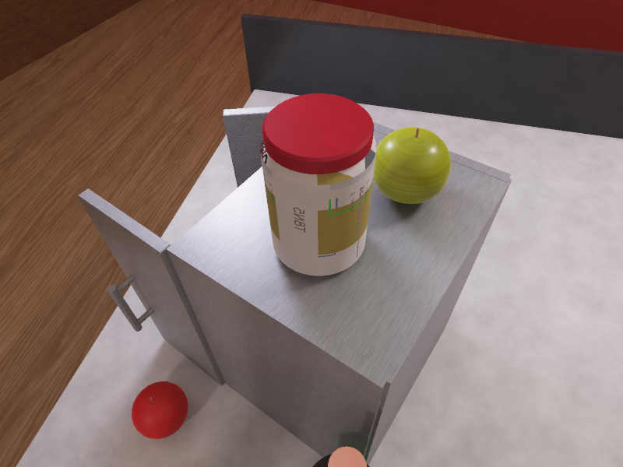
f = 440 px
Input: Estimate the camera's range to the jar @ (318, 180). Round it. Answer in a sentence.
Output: From where the picture was taken, the jar @ (318, 180) is about 31 cm away.
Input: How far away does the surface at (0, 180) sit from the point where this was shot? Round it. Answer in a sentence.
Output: By my estimate, the surface at (0, 180) is 226 cm from the camera.
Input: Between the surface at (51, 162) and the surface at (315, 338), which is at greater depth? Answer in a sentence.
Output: Comparing the surface at (51, 162) with the surface at (315, 338), the object at greater depth is the surface at (51, 162).
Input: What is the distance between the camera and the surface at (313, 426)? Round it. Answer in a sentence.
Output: The surface at (313, 426) appears at a camera distance of 53 cm.
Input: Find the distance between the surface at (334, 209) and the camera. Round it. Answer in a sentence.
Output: Along the camera's viewing axis, the surface at (334, 209) is 33 cm out.
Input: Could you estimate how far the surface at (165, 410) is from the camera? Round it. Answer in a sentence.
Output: The camera is separated from the surface at (165, 410) by 60 cm.
